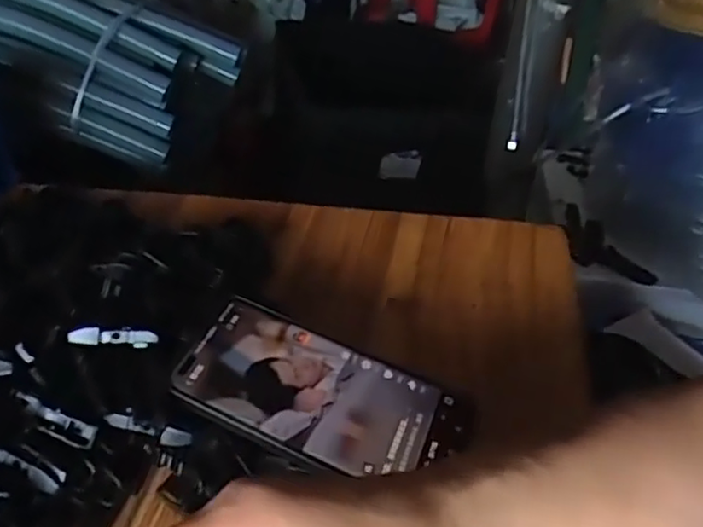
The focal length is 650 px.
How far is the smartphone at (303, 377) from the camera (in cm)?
36.0
